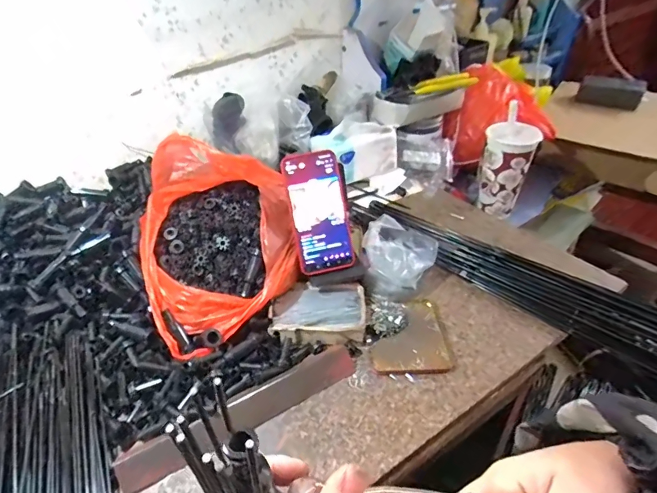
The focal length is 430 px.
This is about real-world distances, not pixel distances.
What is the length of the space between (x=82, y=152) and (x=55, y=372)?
0.417m

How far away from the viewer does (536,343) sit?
571 millimetres

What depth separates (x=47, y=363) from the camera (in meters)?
0.496

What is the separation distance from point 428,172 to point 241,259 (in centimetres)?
46.1

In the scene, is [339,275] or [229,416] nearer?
[229,416]

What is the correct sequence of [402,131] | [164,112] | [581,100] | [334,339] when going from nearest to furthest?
[334,339] → [164,112] → [402,131] → [581,100]

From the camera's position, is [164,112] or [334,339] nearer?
[334,339]

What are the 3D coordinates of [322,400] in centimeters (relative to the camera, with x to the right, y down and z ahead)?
(-0.9, 18.5, 51.3)

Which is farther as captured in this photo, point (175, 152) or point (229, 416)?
point (175, 152)

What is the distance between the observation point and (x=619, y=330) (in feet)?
1.839

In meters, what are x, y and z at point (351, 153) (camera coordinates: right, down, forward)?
(0.041, -0.170, 0.791)

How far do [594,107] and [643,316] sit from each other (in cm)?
78.1

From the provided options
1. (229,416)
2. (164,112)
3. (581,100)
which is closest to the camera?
(229,416)

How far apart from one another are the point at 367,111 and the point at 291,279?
1.676 feet

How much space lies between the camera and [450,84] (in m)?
0.912

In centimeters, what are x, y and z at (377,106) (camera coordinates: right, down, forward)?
(9.7, -28.1, 87.1)

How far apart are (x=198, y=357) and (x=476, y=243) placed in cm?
45.6

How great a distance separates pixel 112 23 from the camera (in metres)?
0.655

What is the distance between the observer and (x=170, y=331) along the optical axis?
53.7cm

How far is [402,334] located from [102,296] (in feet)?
1.382

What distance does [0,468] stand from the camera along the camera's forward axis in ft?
1.281

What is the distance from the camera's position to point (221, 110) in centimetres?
71.4

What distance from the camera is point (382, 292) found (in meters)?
0.635
